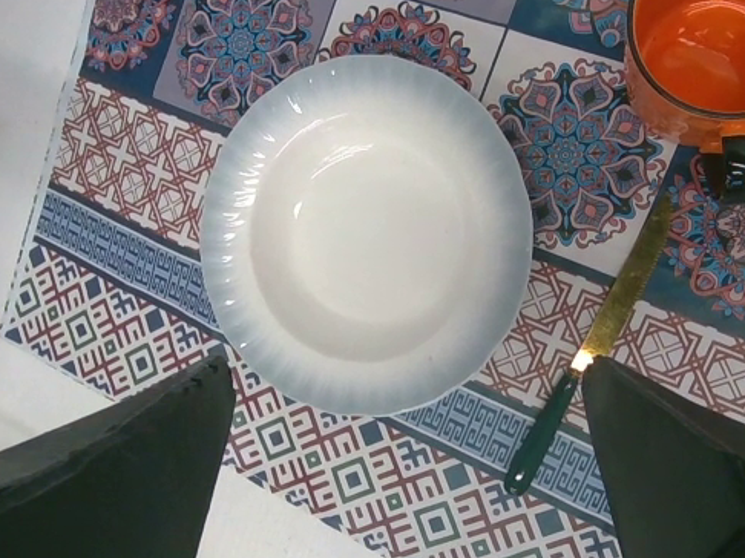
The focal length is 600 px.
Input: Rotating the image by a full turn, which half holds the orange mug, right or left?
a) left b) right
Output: b
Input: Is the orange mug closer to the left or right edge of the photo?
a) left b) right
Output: b
